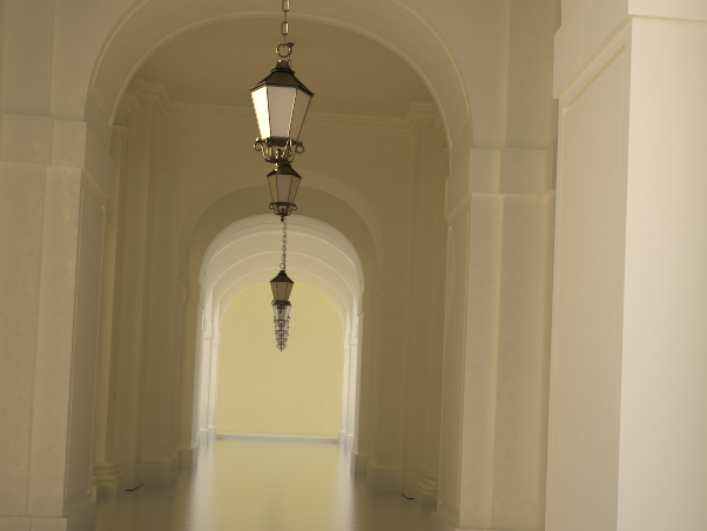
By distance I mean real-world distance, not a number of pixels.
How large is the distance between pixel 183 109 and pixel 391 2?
28.3ft

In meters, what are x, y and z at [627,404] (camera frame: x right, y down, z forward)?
(1.38, 0.70, 5.08)

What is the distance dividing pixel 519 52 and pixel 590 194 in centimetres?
434

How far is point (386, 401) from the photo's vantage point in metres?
17.9

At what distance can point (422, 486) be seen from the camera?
16221mm

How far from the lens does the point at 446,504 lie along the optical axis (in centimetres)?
1032

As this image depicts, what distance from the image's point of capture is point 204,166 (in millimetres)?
18272

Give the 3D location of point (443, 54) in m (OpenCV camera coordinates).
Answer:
(0.89, -2.05, 10.28)

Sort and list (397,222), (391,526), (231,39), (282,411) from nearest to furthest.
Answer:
(391,526) < (231,39) < (397,222) < (282,411)

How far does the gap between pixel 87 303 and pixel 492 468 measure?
419 centimetres

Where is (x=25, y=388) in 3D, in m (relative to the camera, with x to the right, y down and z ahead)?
(-2.90, 1.10, 9.18)

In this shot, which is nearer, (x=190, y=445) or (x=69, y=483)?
(x=69, y=483)

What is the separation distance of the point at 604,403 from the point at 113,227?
12.1m

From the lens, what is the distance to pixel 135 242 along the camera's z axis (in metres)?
17.0

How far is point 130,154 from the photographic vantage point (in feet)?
56.4

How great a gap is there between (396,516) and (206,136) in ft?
25.6

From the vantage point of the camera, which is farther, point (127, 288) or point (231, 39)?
point (127, 288)

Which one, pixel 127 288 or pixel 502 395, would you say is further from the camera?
pixel 127 288

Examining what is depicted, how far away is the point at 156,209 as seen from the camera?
18114mm

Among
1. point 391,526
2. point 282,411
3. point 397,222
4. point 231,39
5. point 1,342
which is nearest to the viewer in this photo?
point 1,342

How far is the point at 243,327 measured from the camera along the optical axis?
44.5m

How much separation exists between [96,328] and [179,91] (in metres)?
7.78

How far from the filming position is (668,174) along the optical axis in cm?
525
